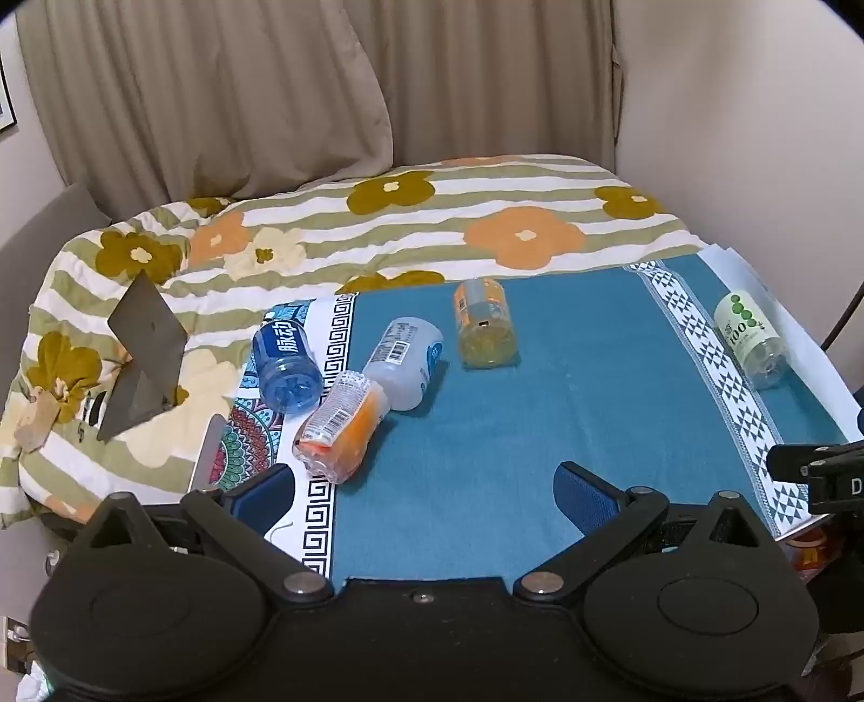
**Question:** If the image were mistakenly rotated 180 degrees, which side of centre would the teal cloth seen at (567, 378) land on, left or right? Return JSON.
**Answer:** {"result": "left"}

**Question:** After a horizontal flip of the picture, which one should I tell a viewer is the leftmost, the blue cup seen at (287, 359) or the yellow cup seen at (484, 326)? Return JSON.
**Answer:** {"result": "the yellow cup"}

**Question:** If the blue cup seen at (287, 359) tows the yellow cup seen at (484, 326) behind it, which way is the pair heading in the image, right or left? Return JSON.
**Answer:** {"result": "left"}

